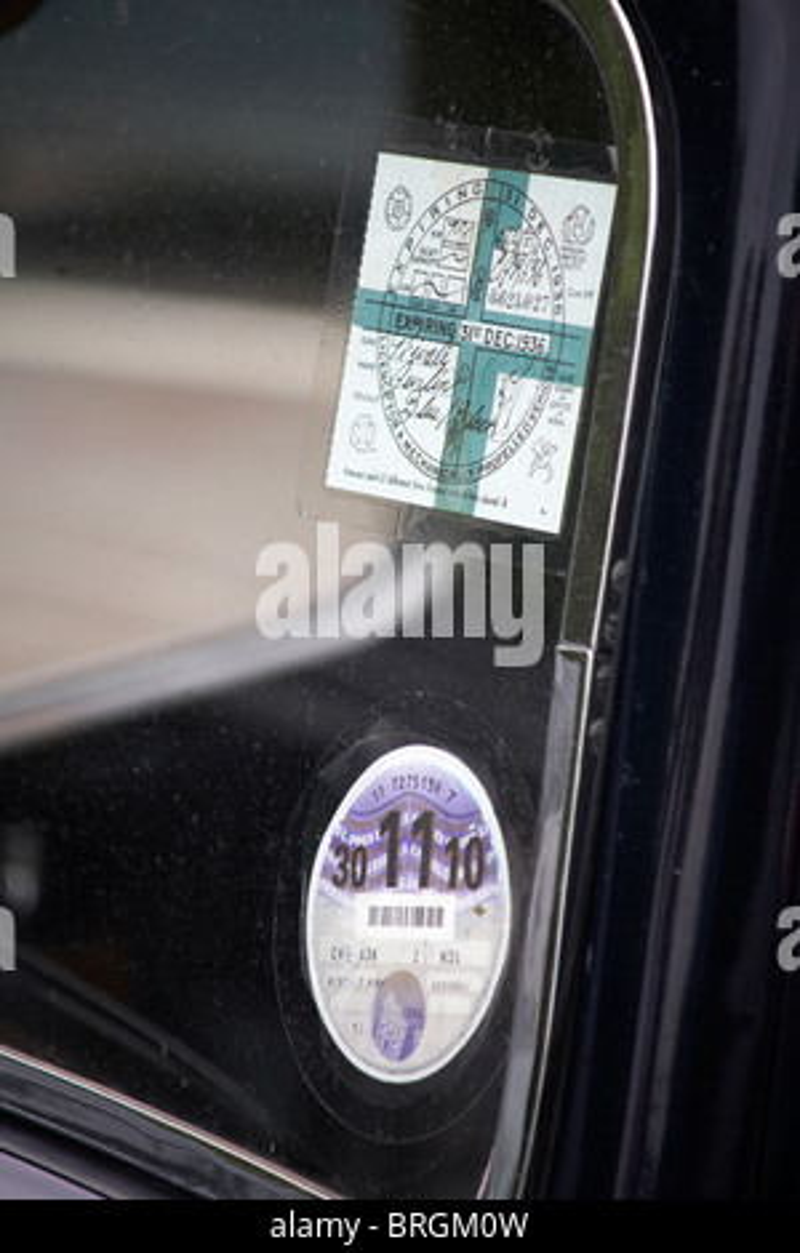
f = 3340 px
**Question:** Looking at this photo, what's the depth of the round tax disc? No need to be exact.
**Answer:** 0.74 m

**Question:** Next: overall length of the round tax disc. No need to be exact.
**Answer:** 0.07 m

